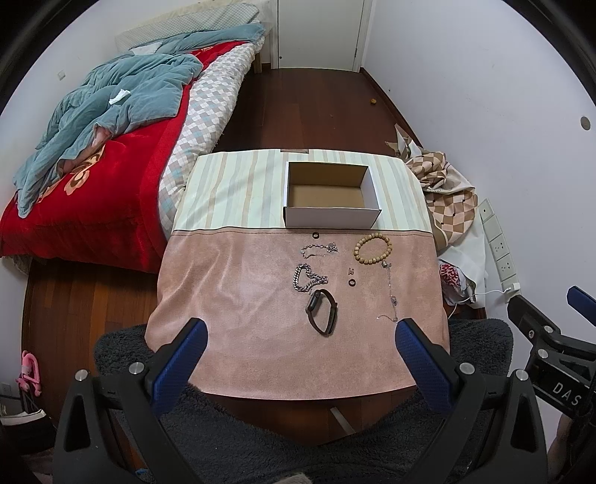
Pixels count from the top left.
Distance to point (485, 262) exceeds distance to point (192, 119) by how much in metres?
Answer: ~0.15 m
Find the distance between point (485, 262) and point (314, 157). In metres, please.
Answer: ~0.82 m
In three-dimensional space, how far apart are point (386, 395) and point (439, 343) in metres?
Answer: ~0.48 m
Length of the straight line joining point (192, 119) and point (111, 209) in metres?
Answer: ~0.38 m
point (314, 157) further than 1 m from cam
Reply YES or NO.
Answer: NO
